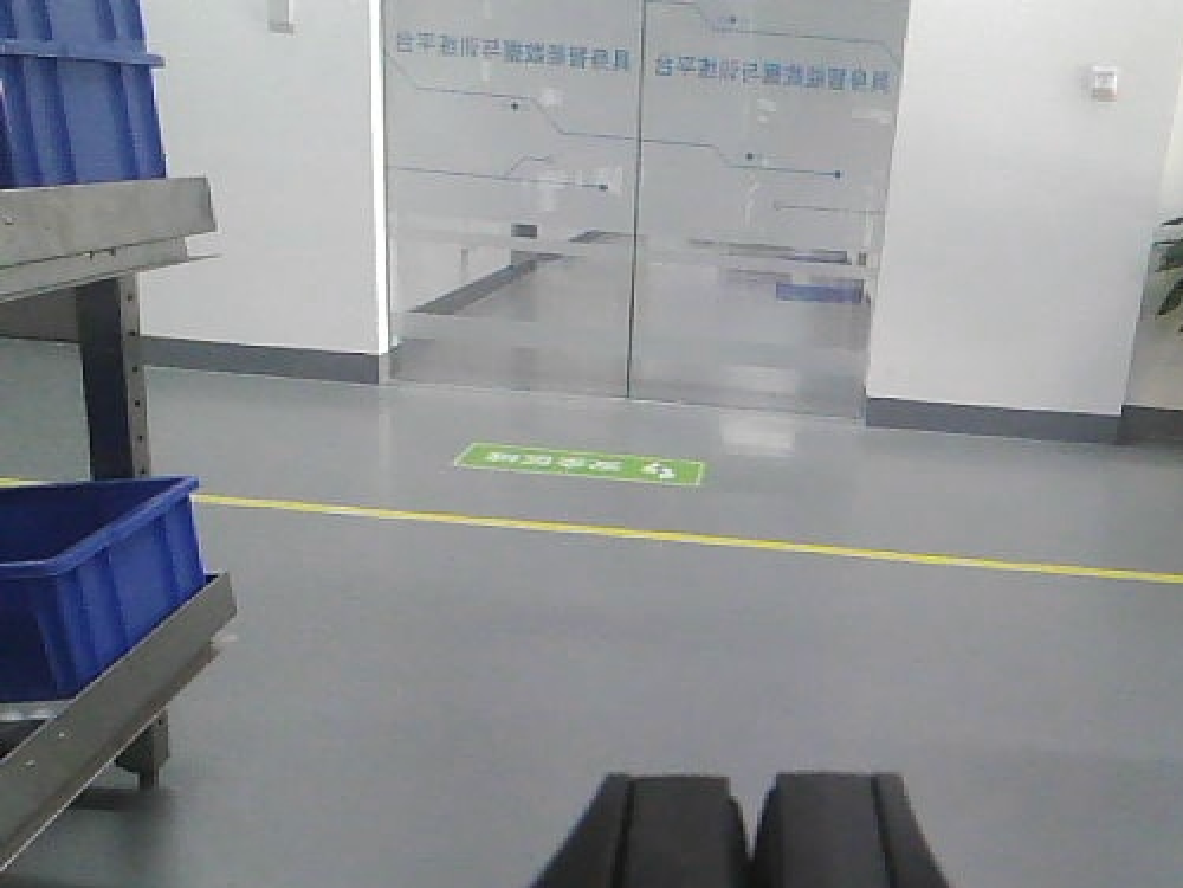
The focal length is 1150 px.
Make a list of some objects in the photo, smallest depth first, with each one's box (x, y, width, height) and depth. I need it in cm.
- metal shelf rack: [0, 178, 234, 691]; 120.8 cm
- blue plastic bin: [0, 0, 166, 187]; 122.5 cm
- blue plastic bin: [0, 478, 206, 225]; 130.7 cm

